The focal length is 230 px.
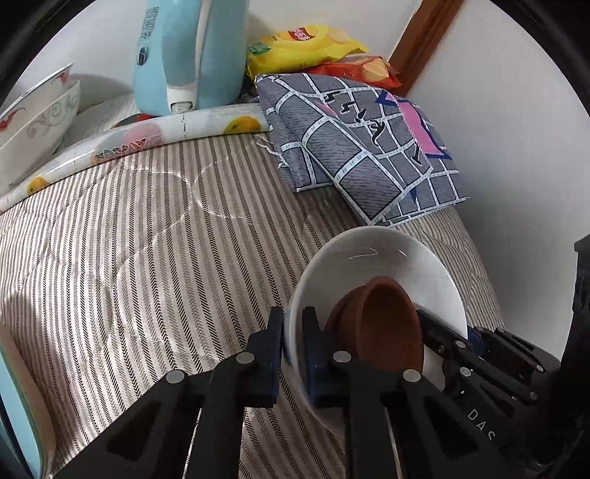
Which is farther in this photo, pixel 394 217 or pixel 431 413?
pixel 394 217

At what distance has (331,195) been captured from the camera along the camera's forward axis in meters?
0.213

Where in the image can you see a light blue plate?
(15,416)

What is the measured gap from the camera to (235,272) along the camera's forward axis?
0.154 m

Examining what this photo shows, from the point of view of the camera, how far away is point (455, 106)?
0.955ft

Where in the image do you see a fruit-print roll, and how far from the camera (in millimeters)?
(140,136), 159 millimeters

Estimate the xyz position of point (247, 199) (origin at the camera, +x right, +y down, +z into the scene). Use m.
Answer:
(-0.037, -0.047, 0.184)

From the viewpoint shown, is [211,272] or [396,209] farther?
[396,209]

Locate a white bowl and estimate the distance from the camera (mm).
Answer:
(398, 265), 138 mm

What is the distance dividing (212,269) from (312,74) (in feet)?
0.732

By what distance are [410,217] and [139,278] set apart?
0.883 ft

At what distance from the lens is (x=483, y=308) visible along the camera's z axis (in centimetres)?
21.6

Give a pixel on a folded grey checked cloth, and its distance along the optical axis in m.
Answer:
(361,147), 0.155 m

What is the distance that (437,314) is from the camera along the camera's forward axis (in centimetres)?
13.3

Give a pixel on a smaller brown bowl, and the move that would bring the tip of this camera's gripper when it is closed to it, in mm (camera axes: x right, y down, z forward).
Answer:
(391,328), offset (62, 10, -5)

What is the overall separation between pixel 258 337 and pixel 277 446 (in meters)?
0.089

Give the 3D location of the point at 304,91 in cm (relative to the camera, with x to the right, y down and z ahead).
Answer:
(1.2, -16.0, 17.7)

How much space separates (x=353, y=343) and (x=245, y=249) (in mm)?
102

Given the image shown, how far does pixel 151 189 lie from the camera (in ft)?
0.536

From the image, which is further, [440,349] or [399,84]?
[399,84]

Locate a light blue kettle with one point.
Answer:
[184,55]

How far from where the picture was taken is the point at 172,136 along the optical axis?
176 millimetres

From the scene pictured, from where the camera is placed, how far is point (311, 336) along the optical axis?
9.1cm
